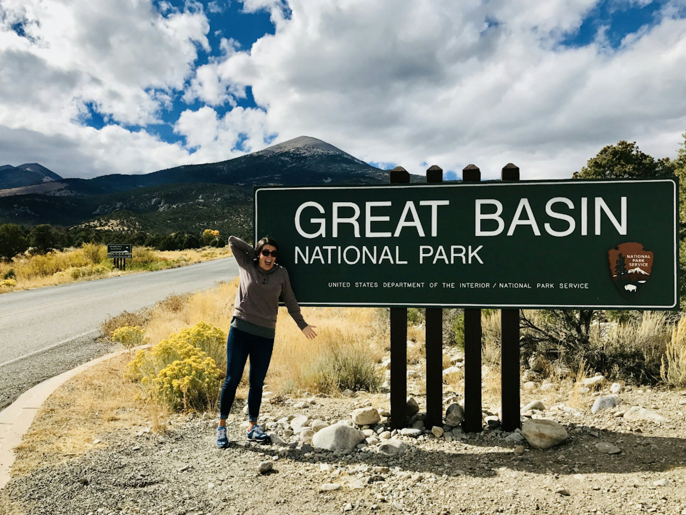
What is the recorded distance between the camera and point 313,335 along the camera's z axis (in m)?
4.23

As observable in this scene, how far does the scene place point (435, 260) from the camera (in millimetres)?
4368

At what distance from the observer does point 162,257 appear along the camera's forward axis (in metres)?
35.9

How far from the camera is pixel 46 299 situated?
1509 cm

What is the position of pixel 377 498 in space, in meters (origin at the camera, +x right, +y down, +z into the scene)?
(0.24, 1.65, 3.12)

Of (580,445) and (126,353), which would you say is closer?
(580,445)

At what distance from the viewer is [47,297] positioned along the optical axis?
15.5 m

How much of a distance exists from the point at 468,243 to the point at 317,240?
58.0 inches

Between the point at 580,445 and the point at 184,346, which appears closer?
the point at 580,445

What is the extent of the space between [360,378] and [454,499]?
2.74 metres

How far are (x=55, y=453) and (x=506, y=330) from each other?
161 inches

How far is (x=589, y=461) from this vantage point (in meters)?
3.59

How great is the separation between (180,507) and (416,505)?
158 cm

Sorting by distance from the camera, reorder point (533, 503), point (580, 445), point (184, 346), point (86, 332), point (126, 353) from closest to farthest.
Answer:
point (533, 503) < point (580, 445) < point (184, 346) < point (126, 353) < point (86, 332)

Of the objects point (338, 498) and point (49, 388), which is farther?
point (49, 388)

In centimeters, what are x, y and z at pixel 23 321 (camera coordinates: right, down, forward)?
(-793, 158, 1124)

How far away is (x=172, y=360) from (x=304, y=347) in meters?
2.00

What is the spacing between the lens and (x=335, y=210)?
14.9 ft

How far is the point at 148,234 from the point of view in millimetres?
58827

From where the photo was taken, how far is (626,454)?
12.1 feet

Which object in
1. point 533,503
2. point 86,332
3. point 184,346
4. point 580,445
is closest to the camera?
point 533,503

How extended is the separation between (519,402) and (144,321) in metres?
8.50

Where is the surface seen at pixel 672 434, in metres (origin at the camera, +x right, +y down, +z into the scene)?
(2.88, 1.54, 3.99)
